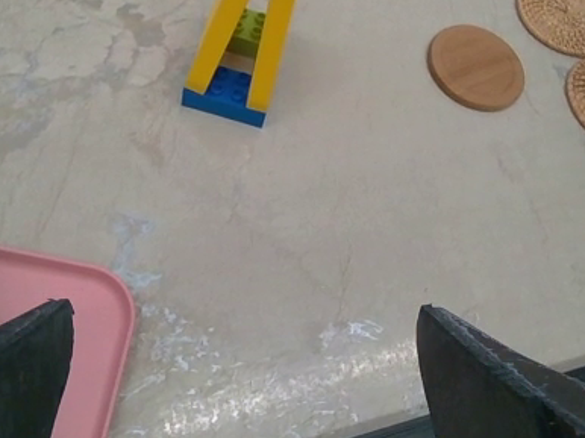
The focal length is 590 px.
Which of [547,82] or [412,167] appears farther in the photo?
[547,82]

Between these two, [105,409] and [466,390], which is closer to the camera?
[466,390]

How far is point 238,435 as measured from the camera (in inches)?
14.04

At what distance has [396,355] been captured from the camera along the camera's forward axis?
401 mm

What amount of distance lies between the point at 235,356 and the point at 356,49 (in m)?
0.285

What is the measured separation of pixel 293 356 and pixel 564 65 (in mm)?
384

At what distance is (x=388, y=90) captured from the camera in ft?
1.634

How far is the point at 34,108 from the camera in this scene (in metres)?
0.420

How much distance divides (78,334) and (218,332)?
0.087 metres

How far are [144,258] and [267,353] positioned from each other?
0.337 ft

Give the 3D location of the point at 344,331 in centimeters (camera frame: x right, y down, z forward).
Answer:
(3.5, 7.6, 40.0)

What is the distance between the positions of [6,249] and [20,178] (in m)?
0.058

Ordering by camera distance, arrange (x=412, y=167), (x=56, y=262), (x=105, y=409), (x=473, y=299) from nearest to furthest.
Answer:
(x=105, y=409), (x=56, y=262), (x=473, y=299), (x=412, y=167)

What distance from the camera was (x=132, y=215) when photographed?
402mm

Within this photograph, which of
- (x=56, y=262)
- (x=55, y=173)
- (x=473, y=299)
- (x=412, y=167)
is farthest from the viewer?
(x=412, y=167)

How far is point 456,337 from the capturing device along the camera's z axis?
0.394 feet

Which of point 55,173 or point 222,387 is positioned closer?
point 222,387

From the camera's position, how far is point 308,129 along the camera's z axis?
1.521ft

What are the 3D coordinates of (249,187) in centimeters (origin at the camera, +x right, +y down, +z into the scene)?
(-3.2, -2.3, 43.1)

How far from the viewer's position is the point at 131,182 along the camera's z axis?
412 millimetres

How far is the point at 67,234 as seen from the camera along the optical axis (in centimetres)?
38.6

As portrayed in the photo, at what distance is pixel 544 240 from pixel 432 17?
22.8 centimetres

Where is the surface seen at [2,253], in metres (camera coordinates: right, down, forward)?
(-0.182, 0.022, 0.363)
